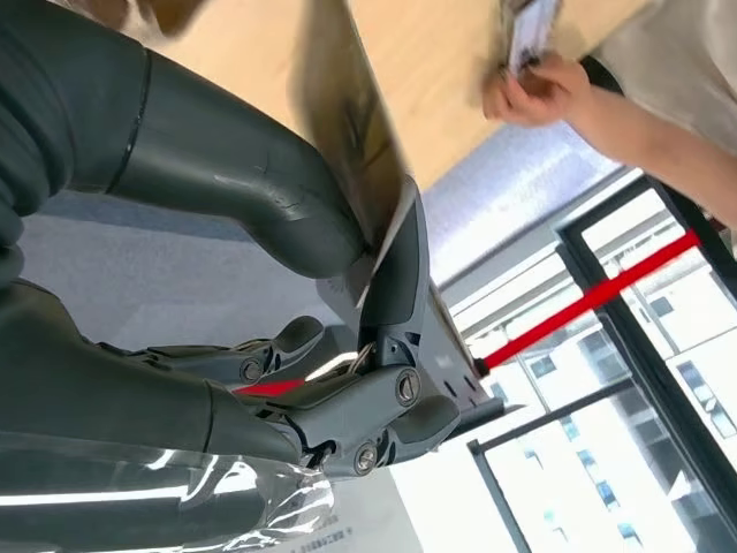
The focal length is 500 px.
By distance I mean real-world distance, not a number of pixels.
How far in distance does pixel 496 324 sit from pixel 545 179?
5.104 feet

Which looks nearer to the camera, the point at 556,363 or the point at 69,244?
the point at 69,244

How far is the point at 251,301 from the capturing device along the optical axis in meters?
2.581

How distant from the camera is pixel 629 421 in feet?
10.839

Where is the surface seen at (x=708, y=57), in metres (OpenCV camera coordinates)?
(0.491, -0.317, 0.714)

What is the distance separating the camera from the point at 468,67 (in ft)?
1.583

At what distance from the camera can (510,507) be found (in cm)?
370.7

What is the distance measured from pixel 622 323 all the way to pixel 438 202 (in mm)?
1709

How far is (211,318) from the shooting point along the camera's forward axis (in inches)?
101.10

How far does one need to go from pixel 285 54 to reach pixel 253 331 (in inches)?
106.62

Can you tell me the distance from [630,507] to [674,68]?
130.91 inches

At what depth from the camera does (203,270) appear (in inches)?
83.29

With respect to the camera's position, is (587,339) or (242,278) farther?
(587,339)

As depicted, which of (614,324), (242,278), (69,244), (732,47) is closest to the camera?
(732,47)

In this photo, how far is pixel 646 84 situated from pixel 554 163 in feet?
6.552

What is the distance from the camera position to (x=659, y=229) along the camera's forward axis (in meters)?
3.486

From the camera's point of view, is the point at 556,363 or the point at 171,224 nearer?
the point at 171,224

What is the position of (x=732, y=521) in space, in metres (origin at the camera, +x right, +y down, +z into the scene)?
(2.049, 1.378, 2.747)

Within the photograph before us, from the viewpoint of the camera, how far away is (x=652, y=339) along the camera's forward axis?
10.683 feet

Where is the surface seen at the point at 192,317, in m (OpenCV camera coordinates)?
(-0.877, 0.205, 2.468)

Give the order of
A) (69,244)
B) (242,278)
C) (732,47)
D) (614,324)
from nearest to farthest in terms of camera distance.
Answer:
(732,47) → (69,244) → (242,278) → (614,324)

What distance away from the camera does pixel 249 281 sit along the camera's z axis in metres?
2.385

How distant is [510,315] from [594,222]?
952 mm
